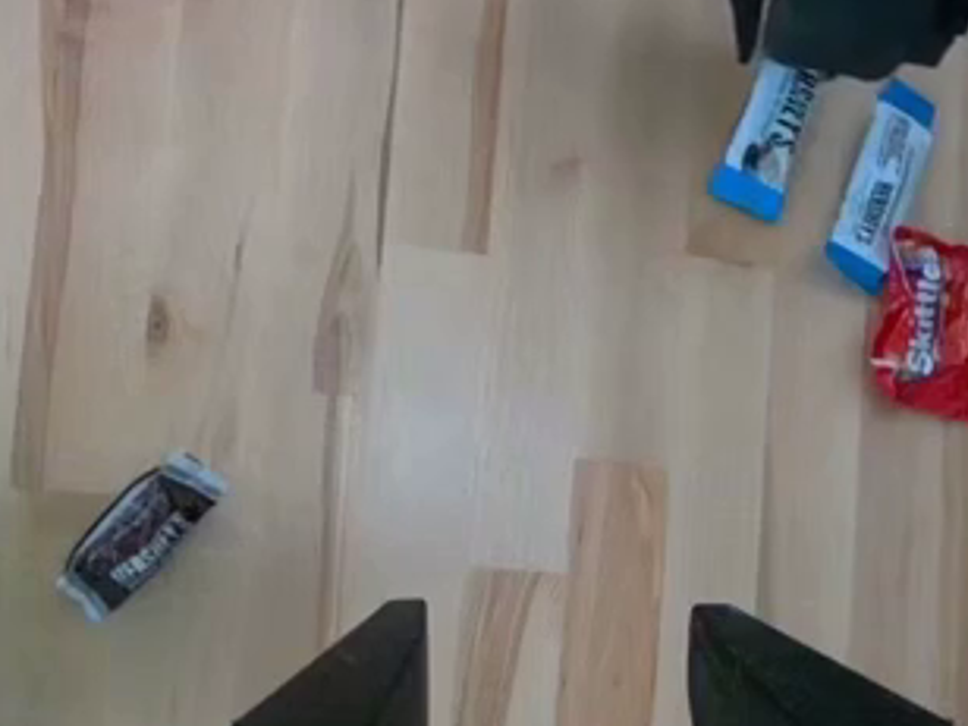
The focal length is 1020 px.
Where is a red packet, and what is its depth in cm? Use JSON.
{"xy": [941, 290], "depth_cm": 45.0}
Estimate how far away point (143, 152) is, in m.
0.392
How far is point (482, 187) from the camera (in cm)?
42.1
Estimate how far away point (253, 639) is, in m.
0.394
